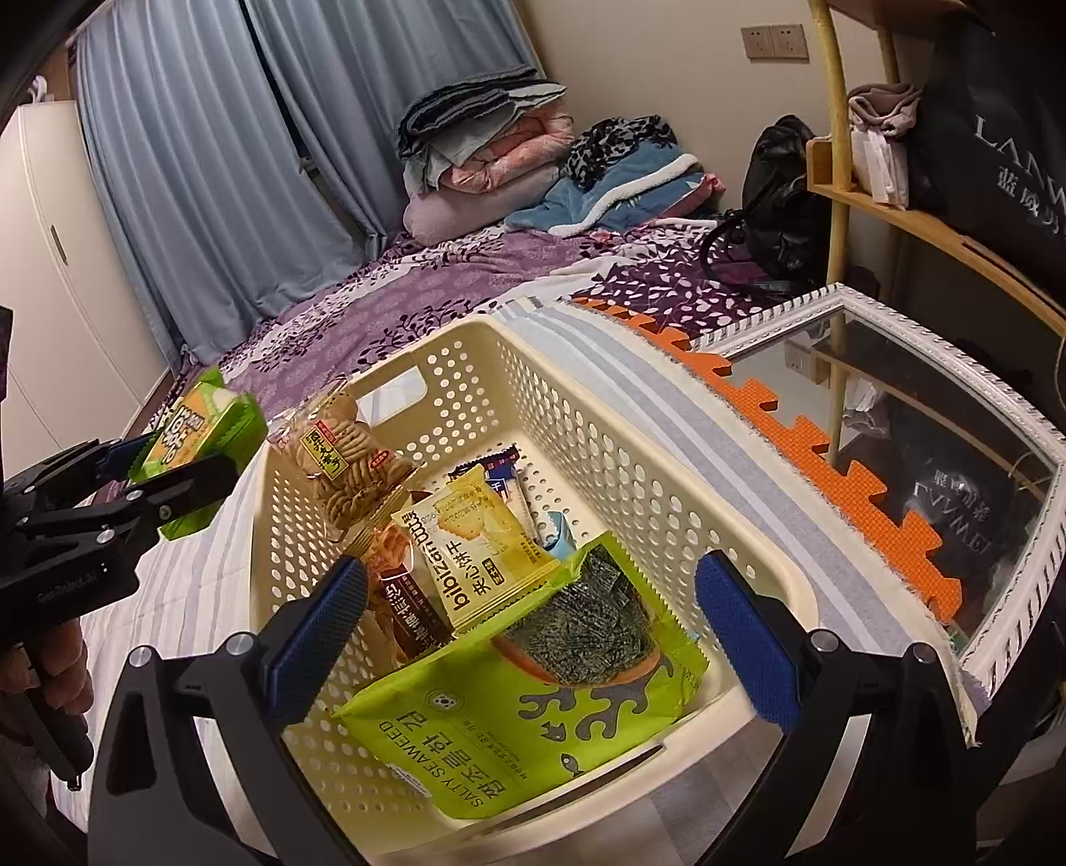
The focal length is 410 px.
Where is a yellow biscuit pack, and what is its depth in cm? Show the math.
Pixel: (467, 540)
Endpoints: (430, 571), (518, 521)
Size in pixels = sqrt((518 - 430)^2 + (571 - 521)^2) = 101 px
Real size: about 4.7 cm
Distance = focal length * real size / size in pixels = 410 * 4.7 / 101 = 19.1 cm
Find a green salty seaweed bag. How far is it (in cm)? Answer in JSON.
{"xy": [533, 707], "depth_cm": 13.0}
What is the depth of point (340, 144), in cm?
108.8
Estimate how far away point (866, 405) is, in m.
0.265
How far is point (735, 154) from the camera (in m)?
0.750
